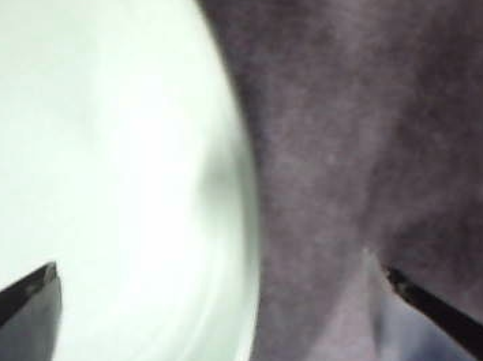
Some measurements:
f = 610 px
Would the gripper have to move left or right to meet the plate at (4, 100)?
That's left.

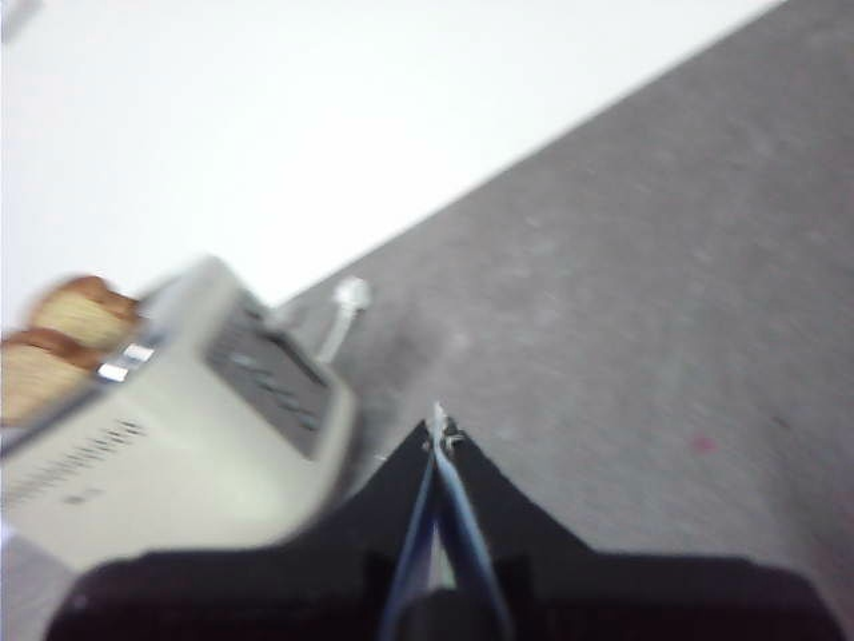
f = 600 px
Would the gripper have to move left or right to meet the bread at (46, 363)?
That's left.

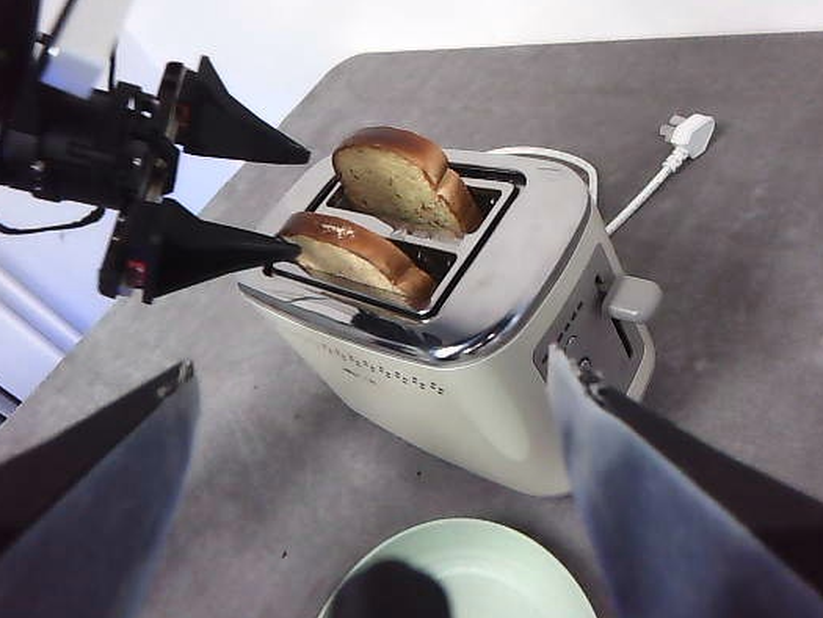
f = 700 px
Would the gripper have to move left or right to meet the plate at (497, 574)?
That's right.

